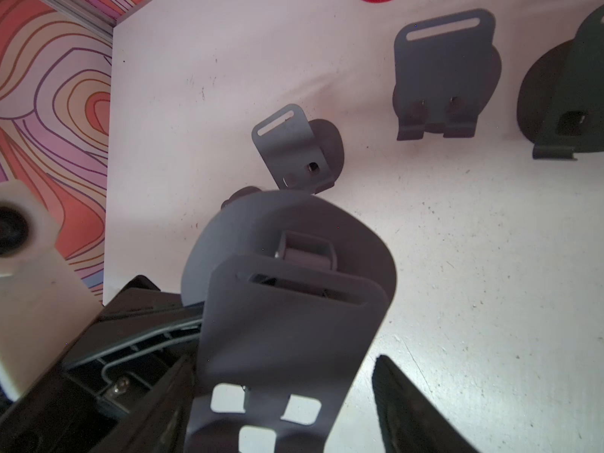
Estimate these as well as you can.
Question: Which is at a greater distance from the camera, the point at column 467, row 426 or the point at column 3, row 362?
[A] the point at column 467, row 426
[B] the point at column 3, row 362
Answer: A

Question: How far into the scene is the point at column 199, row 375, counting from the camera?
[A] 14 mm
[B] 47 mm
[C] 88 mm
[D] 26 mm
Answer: C

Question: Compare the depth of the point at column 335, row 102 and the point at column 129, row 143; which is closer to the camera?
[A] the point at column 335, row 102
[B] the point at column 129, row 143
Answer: A

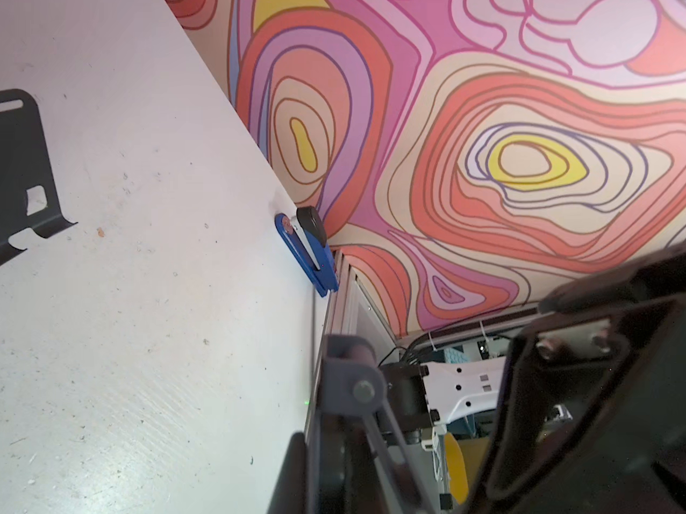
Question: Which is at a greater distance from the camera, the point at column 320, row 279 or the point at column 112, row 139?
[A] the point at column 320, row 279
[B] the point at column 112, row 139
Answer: A

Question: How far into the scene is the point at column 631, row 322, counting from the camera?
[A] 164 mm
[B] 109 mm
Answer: B

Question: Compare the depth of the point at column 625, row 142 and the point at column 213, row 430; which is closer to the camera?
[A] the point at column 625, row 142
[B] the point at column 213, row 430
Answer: B

